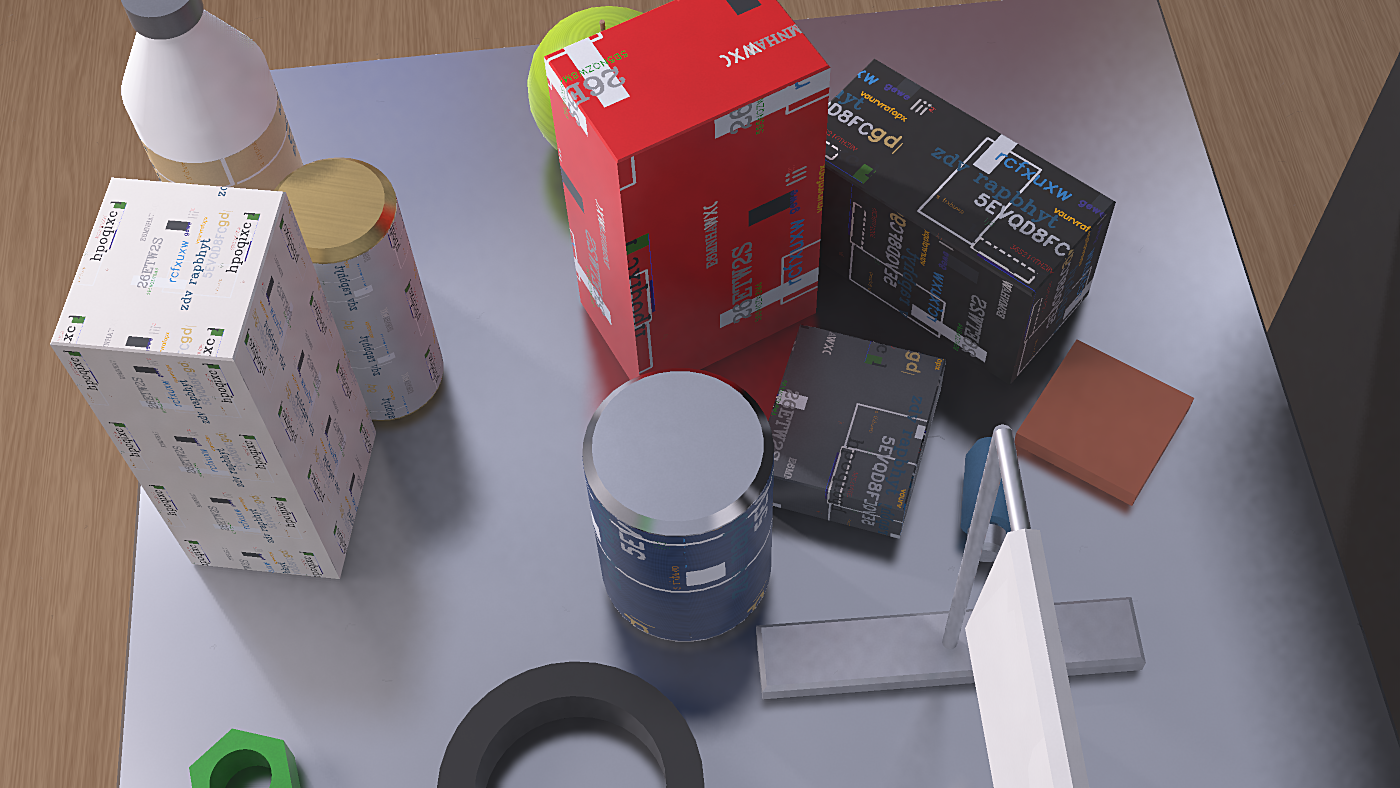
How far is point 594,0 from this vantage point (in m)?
1.948

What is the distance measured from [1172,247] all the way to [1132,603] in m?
0.197

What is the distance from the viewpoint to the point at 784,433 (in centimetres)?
75.8

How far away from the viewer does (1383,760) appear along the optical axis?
0.705m

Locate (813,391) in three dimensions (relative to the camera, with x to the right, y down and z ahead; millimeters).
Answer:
(51, -1, 769)

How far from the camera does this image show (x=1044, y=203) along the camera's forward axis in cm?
76.1

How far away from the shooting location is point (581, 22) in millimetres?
827

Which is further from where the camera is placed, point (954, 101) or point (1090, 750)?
point (954, 101)

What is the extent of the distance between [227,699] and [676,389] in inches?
9.37

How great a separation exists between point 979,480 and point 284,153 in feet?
1.119

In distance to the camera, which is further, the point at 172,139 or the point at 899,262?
the point at 899,262

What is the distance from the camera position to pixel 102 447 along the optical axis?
5.465ft

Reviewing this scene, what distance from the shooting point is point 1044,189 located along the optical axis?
76.5 cm

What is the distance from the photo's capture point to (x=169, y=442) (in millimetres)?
663

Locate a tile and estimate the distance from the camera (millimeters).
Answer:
(1103,421), 778 millimeters

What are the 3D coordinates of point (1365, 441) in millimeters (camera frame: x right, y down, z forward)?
(431, 31, 1118)

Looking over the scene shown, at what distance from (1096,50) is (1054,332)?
181 millimetres

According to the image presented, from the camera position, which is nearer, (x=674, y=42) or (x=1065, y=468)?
(x=674, y=42)
